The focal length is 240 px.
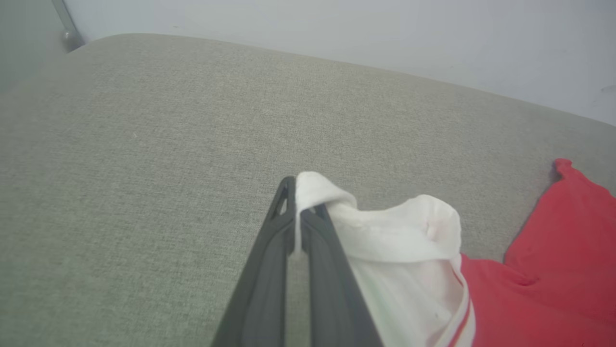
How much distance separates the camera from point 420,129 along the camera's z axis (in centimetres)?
27.6

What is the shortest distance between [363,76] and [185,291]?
0.352 m

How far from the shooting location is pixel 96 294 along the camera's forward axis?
0.133 m

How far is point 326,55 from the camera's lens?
22.42 inches

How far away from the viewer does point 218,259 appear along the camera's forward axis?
15.4cm

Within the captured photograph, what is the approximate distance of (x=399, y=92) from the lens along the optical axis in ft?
1.112

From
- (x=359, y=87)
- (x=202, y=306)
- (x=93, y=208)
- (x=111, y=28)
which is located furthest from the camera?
(x=111, y=28)

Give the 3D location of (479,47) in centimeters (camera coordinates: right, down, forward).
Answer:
(40.4, -27.5, 53.1)

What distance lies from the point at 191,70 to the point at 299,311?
0.975 ft

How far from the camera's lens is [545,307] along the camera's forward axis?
0.150 metres

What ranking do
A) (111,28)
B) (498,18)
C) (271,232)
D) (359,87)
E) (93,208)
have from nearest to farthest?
(271,232), (93,208), (359,87), (498,18), (111,28)

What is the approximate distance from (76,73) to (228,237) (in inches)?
11.59

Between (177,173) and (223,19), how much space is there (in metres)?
0.496

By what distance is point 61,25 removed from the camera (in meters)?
0.535

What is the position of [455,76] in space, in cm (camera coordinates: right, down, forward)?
(37.7, -22.6, 58.3)

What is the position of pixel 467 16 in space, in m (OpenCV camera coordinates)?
(0.348, -0.322, 0.488)

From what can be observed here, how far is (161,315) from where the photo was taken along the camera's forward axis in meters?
0.132

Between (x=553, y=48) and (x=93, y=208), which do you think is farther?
(x=553, y=48)

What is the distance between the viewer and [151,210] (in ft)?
0.547

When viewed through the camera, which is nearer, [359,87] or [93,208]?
[93,208]

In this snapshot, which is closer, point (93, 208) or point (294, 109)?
point (93, 208)

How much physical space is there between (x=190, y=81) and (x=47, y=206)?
0.181 metres

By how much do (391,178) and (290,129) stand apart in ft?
0.355
